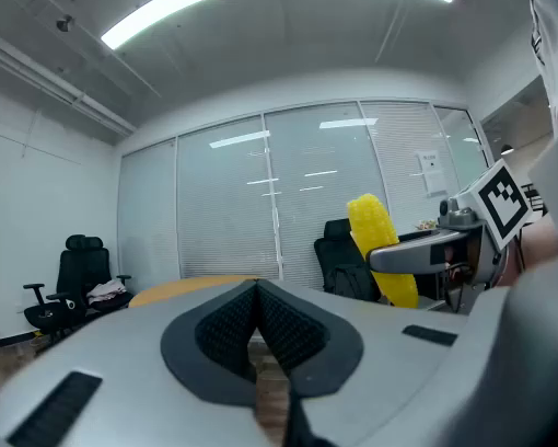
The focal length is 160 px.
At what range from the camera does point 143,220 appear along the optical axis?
164.6 centimetres

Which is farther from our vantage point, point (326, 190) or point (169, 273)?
point (169, 273)

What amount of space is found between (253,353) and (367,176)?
81.03 inches

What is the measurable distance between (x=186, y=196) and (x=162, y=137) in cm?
94.6

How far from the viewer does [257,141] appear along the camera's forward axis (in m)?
1.534

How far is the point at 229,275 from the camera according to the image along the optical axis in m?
1.533

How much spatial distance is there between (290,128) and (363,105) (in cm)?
87.6

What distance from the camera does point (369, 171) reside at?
145.5 centimetres

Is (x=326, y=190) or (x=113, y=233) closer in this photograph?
(x=326, y=190)

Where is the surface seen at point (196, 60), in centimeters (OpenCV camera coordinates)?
(-115.7, -239.1, 154.0)

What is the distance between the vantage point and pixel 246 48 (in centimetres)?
153.7

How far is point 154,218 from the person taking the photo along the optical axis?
64.23 inches

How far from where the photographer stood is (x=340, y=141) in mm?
1474

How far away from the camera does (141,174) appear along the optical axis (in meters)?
1.654

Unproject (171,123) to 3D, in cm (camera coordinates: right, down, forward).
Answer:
(-138.3, -128.6, 161.6)

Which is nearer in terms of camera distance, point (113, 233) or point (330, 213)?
point (330, 213)

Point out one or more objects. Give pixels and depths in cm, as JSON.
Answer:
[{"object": "corn cob", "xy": [379, 240], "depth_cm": 17.9}]

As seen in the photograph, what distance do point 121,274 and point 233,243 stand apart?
5.955 feet
